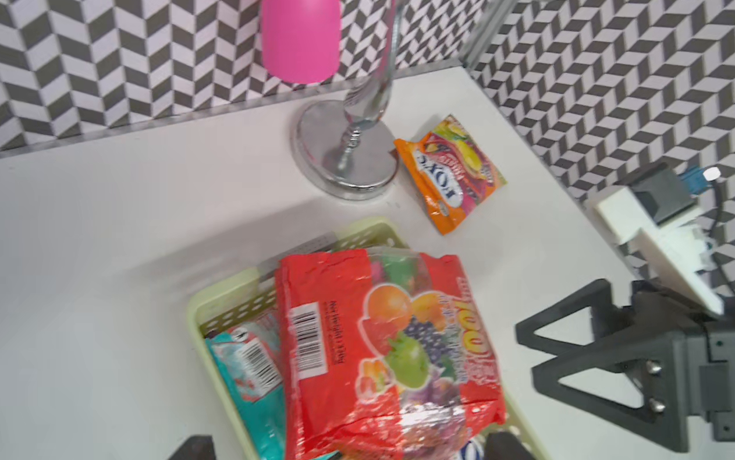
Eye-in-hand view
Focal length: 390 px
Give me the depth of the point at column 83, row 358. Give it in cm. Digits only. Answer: 31.3
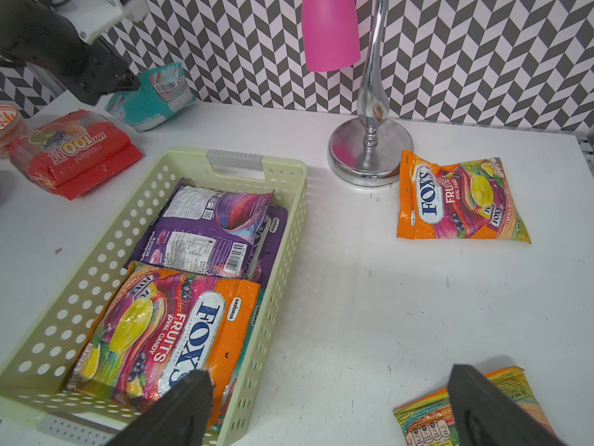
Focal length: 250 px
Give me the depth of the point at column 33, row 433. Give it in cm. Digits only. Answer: 26.6
